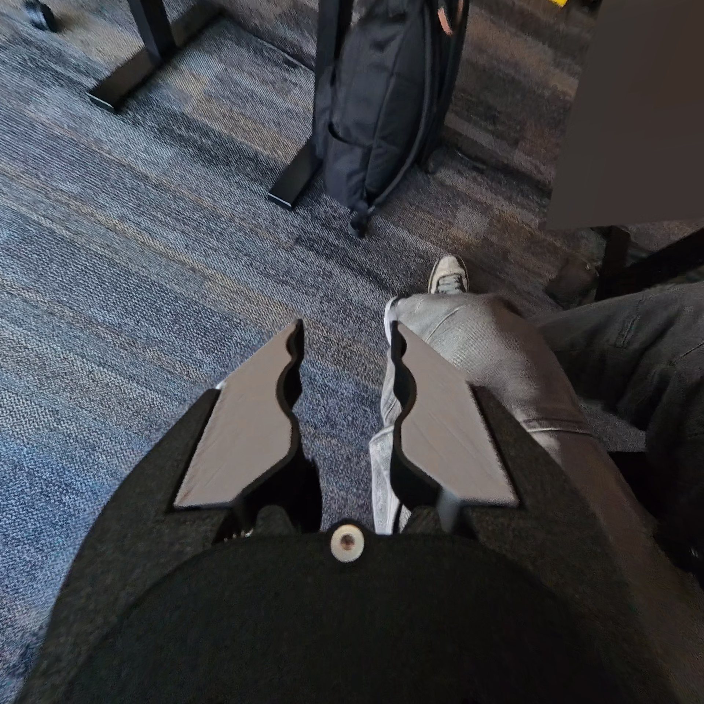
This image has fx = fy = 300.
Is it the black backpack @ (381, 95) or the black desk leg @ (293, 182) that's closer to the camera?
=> the black backpack
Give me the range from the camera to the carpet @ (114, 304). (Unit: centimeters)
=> 70.9 cm
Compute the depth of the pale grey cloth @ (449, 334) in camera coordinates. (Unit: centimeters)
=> 29.2 cm
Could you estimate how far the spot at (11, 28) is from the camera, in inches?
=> 34.1 in
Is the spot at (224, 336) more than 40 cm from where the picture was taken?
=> yes
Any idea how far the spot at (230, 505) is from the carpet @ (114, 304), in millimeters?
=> 859 mm
